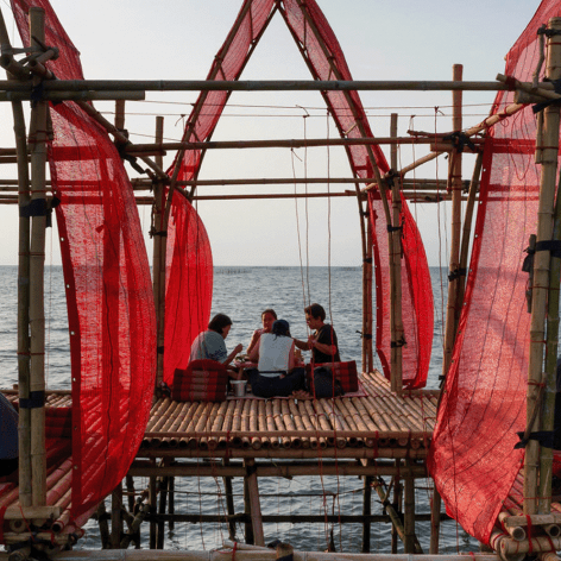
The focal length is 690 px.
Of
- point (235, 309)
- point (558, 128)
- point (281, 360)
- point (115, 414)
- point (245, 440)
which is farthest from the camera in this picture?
point (235, 309)

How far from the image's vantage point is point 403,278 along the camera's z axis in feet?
34.4

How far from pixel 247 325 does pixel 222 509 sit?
36589 mm

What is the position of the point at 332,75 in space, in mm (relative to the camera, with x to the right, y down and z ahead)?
(672, -2663, 8884)

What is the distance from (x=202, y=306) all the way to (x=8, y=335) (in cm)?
3697

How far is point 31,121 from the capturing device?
172 inches

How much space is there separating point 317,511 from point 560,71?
11992 mm

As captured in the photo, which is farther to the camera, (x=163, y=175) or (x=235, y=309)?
(x=235, y=309)

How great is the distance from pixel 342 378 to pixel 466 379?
3.25m

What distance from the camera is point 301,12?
922 centimetres

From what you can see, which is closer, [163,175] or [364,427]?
[364,427]

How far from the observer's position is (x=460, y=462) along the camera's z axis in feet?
17.6

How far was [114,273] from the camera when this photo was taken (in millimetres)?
5349

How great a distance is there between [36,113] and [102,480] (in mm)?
2596

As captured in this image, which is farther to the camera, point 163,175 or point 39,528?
point 163,175

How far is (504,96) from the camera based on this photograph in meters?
5.35

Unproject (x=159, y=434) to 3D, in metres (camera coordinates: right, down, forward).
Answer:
(-1.12, 1.43, 6.46)

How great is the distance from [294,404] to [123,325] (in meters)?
3.06

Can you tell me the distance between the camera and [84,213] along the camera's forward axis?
4876mm

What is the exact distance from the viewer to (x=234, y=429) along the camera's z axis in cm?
666

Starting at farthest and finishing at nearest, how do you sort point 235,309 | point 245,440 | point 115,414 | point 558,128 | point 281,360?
point 235,309 → point 281,360 → point 245,440 → point 115,414 → point 558,128

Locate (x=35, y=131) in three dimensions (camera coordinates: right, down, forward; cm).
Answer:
(-156, -95, 437)

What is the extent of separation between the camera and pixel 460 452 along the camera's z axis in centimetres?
544
